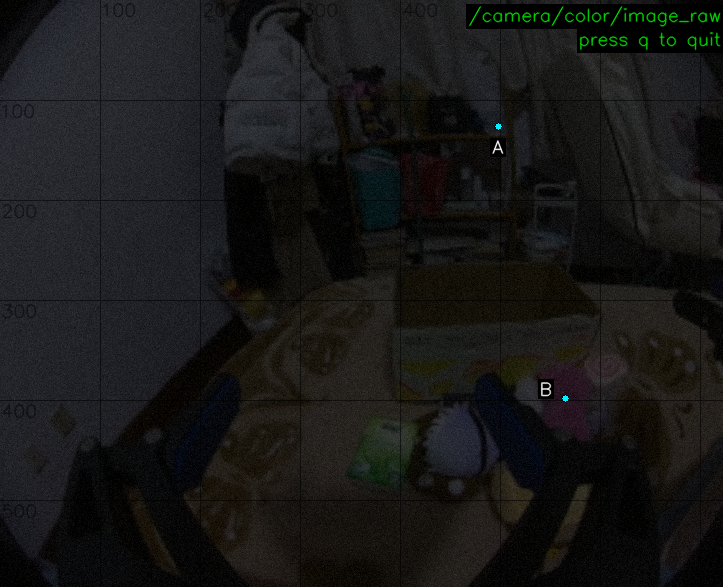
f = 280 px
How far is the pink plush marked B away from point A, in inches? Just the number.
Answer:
40.7
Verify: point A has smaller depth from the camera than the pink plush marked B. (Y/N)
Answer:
N
